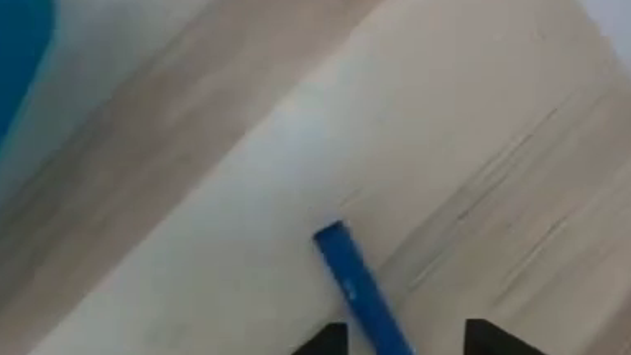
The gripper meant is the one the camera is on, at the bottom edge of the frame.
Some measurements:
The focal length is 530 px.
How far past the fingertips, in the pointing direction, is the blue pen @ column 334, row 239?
1.9 centimeters
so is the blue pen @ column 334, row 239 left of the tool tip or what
Yes
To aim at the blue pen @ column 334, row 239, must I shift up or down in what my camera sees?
Up
